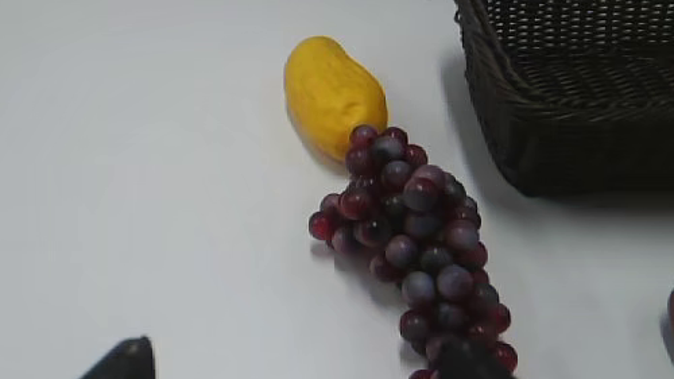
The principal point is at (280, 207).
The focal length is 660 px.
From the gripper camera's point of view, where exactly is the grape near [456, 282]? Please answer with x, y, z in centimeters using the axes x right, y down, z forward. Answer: (8.8, 3.8, 33.3)
